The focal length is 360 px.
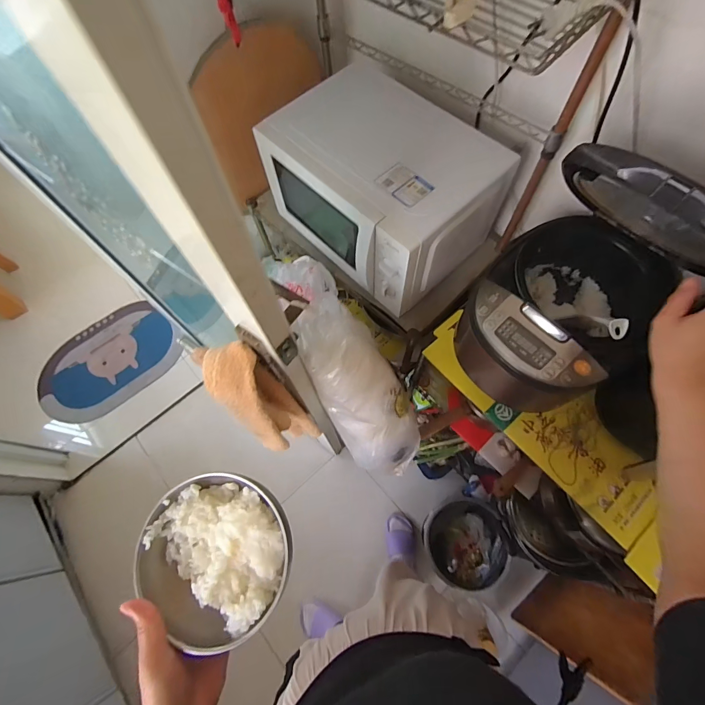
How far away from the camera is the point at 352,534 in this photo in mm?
1371

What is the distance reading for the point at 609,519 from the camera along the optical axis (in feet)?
2.116

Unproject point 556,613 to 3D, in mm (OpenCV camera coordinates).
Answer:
(586, 750, 1050)

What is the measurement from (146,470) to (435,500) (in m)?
1.212

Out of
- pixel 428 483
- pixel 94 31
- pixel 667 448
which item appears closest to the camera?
pixel 94 31

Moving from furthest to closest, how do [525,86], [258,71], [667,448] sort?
[258,71] > [525,86] > [667,448]

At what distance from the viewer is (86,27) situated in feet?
0.491

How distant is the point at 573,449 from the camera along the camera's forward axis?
695 mm

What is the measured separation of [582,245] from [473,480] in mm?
795

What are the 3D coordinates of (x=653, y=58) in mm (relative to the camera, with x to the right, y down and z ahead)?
(431, -422, 523)

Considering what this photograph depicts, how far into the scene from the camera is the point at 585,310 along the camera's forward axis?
2.412ft

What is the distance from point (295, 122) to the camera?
2.485ft

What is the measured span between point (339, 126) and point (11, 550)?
5.490 ft

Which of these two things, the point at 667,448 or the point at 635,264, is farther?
the point at 635,264

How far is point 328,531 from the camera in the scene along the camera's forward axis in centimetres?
137.3

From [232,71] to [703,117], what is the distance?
87.8 centimetres

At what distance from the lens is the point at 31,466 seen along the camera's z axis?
140.8 centimetres

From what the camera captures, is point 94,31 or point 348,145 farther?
point 348,145

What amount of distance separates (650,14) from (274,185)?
2.291 ft

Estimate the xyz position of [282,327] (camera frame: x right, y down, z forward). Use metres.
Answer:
(-0.086, -0.031, 0.450)

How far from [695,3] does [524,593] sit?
148.0 centimetres

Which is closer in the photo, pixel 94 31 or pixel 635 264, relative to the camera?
pixel 94 31

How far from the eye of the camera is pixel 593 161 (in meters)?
0.455
